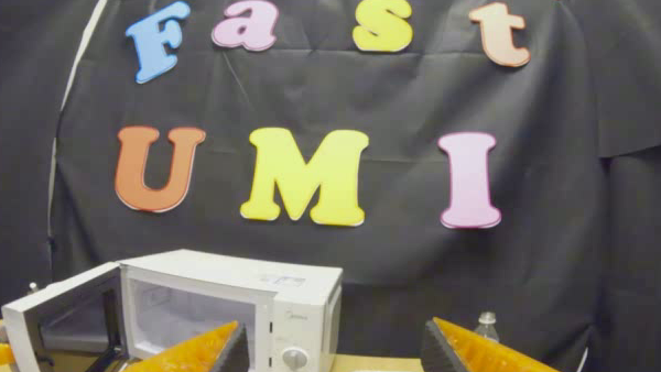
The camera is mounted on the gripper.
[INFO] range to the spot at pixel (188, 133): 102.1 cm
[INFO] the spot at pixel (597, 142) distance to camera: 82.1 cm
[INFO] depth order the spot at pixel (442, 293) vs the spot at pixel (309, 113) - farther: The spot at pixel (309, 113)
[INFO] the spot at pixel (589, 148) depth value: 82.9 cm
